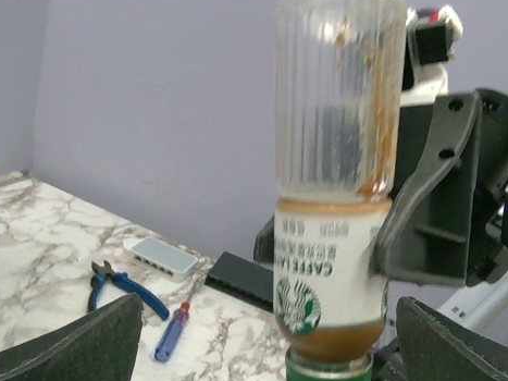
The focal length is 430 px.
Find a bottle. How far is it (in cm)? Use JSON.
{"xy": [341, 34], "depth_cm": 14.7}
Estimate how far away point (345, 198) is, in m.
0.16
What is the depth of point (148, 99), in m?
0.79
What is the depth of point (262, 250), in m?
0.19
